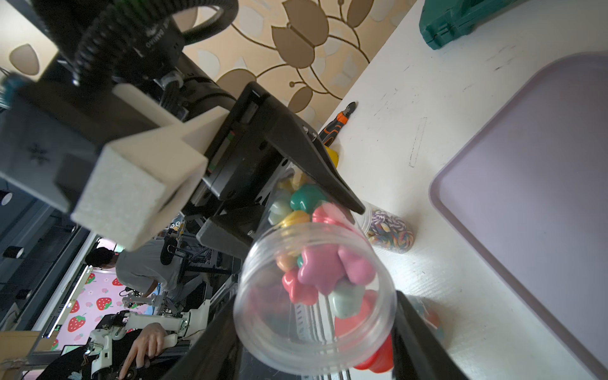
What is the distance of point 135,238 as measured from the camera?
2.59 inches

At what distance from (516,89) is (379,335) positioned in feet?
1.153

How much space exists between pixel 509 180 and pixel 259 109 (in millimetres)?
298

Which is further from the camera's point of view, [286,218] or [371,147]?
[371,147]

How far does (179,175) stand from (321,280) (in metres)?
0.069

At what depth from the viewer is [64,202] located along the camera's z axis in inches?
2.47

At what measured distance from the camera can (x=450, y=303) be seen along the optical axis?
26.6 centimetres

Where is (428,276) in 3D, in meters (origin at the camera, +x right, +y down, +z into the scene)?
(0.166, 0.118, 0.296)

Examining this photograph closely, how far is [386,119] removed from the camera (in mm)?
454

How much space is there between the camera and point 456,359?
0.807ft

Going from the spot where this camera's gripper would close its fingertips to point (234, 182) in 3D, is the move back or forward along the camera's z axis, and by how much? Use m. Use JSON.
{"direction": "forward", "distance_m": 0.050}

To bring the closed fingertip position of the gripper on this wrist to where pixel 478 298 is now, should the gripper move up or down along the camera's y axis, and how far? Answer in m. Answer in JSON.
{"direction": "down", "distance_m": 0.071}

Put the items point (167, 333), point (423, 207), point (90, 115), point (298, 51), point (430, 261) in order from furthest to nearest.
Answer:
1. point (167, 333)
2. point (298, 51)
3. point (423, 207)
4. point (430, 261)
5. point (90, 115)

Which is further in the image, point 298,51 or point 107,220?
point 298,51

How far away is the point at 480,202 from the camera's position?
27.0 cm

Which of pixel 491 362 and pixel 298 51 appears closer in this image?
pixel 491 362

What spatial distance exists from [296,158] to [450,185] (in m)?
0.276

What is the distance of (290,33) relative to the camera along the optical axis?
575 mm

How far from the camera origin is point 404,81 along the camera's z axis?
1.458 ft

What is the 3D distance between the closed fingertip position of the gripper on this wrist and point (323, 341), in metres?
0.014

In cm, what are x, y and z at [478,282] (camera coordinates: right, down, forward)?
(19.9, 10.6, 25.0)

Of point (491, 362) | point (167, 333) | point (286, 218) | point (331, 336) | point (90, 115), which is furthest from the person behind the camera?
point (167, 333)

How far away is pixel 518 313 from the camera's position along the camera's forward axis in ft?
0.712

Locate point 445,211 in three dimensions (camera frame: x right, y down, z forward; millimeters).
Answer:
(192, 33, 300)

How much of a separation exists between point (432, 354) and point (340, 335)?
0.127 ft

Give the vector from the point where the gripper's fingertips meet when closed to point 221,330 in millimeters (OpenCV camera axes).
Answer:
(-31, -5, -22)

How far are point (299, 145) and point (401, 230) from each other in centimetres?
24.9
